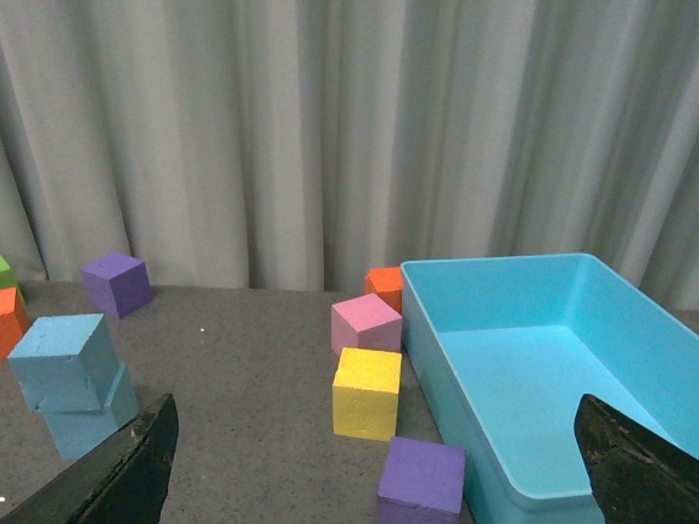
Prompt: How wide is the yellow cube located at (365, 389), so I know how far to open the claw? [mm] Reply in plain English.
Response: Maybe 57 mm.

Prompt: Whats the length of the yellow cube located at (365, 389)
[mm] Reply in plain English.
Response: 81 mm or so.

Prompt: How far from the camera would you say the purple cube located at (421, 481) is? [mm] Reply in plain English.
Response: It's roughly 340 mm from the lens.

